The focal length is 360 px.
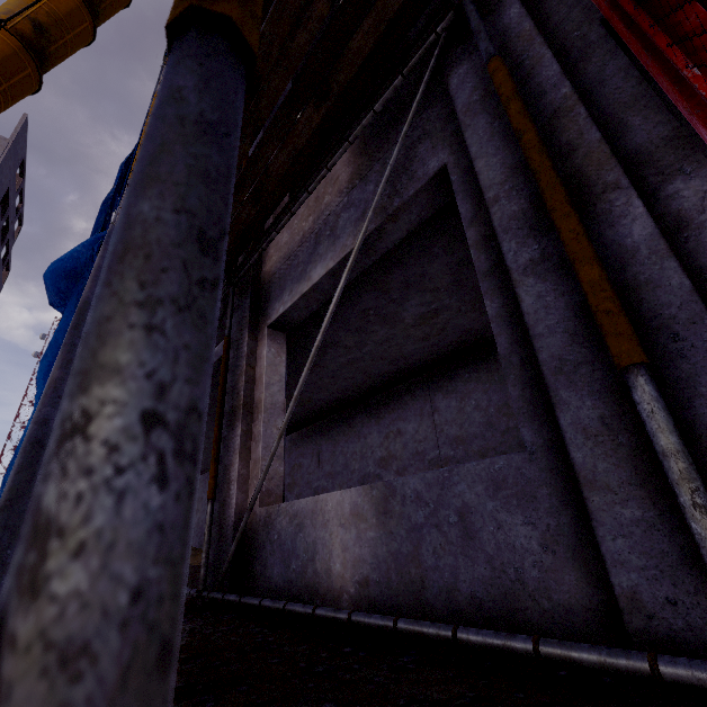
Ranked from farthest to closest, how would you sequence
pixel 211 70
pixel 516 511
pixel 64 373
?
1. pixel 516 511
2. pixel 64 373
3. pixel 211 70

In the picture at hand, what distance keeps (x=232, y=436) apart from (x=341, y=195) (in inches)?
121

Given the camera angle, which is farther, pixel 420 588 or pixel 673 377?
pixel 420 588

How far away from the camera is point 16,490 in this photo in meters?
0.64

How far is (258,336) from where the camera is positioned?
488 centimetres

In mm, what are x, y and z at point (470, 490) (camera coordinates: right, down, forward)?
(641, 755, 1983)

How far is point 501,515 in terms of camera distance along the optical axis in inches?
71.6

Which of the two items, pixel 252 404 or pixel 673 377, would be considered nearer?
pixel 673 377

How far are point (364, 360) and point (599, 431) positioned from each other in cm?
555

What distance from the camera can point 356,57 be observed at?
9.77 feet

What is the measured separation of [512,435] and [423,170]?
4.57m

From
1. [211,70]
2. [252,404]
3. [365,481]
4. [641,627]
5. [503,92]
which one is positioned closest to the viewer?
[211,70]

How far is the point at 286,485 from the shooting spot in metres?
10.8

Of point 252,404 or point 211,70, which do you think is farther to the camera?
point 252,404

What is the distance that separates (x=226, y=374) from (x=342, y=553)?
278 centimetres

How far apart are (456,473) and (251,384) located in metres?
3.11

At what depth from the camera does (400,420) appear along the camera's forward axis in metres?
7.92

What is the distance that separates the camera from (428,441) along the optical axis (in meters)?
7.20

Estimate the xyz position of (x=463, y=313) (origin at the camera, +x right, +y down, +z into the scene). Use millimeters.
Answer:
(1721, -625, 5666)

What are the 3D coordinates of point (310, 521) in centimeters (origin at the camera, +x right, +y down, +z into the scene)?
(-37, 141, 301)

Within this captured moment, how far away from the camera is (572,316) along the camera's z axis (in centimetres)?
165

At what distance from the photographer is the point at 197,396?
21 centimetres

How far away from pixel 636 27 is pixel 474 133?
3.36ft
